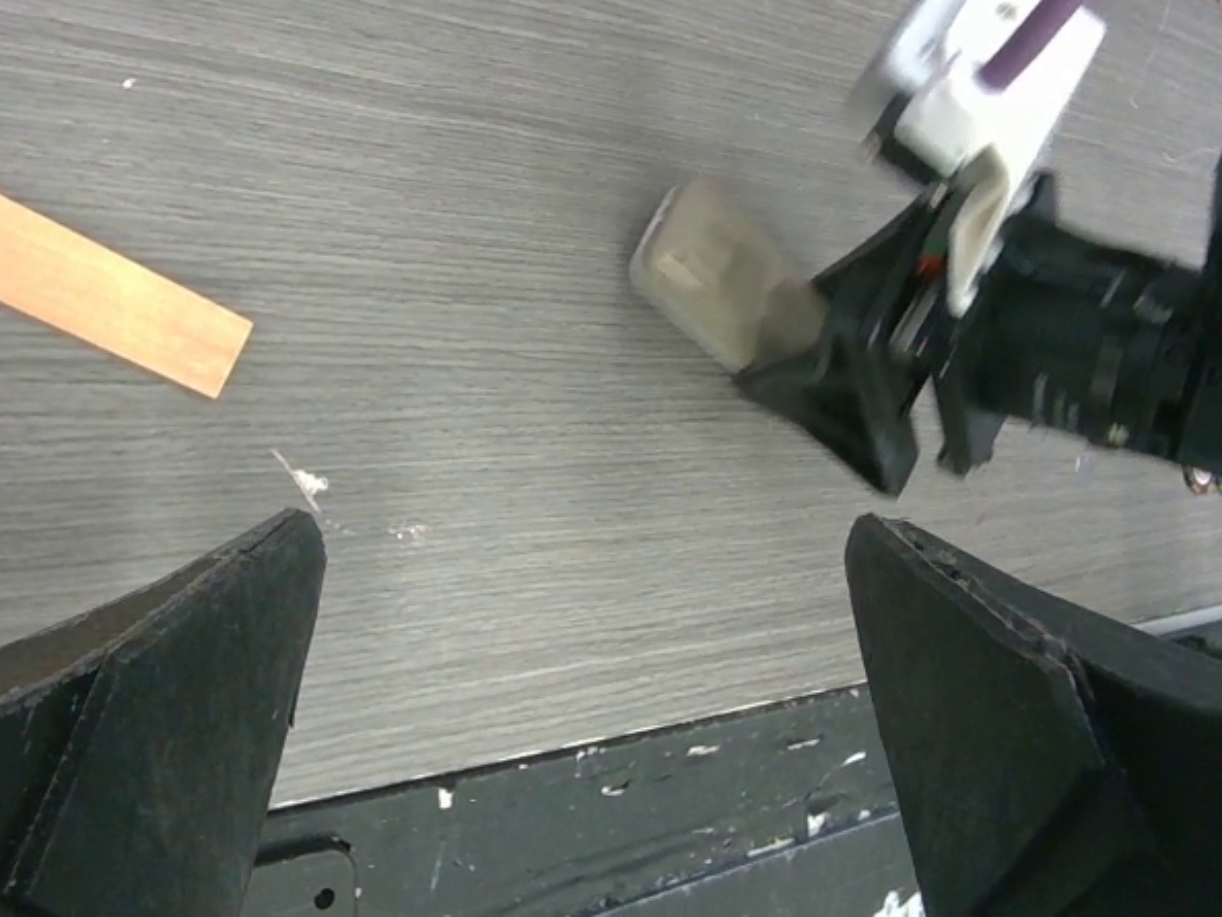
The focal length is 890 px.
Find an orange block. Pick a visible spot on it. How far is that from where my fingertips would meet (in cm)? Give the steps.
Where the fingertips would meet: at (597, 534), depth: about 14.9 cm
Orange block: at (89, 289), depth: about 23.8 cm
Forward = object depth - fingertip depth = 23.8 - 14.9 = 8.9 cm
Right of the fingertips: about -13.9 cm
Down from the fingertips: about -5.5 cm
Total distance = sqrt(forward^2 + right^2 + down^2) = sqrt(8.9^2 + (-13.9)^2 + (-5.5)^2) = 17.4 cm
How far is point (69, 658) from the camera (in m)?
0.091
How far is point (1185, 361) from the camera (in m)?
0.234
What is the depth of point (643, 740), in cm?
34.3
